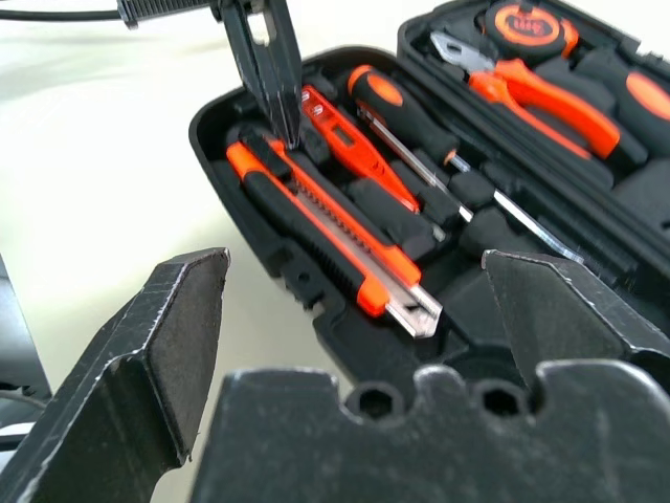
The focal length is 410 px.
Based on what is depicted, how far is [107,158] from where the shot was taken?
23.6 cm

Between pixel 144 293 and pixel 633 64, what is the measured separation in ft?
1.018

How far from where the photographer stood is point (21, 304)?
0.612 ft

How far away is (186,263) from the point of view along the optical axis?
0.078 meters

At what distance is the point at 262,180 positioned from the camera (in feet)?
0.658

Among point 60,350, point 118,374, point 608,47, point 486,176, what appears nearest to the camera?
point 118,374

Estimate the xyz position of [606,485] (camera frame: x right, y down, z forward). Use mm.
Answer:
(25, 22, 38)

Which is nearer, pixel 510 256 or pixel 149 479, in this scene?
pixel 149 479

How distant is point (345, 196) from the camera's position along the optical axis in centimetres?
20.4

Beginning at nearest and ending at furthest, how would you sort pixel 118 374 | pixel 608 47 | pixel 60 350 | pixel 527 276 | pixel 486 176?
pixel 118 374 → pixel 527 276 → pixel 60 350 → pixel 486 176 → pixel 608 47

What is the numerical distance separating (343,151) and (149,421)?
0.178m

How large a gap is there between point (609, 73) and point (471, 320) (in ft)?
0.610

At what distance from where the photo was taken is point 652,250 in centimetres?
18.2

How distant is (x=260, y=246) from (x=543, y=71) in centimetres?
20.6

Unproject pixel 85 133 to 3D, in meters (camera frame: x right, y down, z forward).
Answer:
(-0.149, -0.070, 0.247)

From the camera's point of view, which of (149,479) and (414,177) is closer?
(149,479)

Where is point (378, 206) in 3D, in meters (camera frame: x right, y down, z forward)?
(0.022, -0.020, 0.199)

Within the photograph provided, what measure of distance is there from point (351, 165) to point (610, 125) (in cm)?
14.4

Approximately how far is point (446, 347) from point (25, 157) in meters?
0.251

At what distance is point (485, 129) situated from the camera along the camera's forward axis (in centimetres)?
22.0

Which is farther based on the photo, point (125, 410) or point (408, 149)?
point (408, 149)

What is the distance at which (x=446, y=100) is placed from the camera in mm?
231

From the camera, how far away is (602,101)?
236 mm
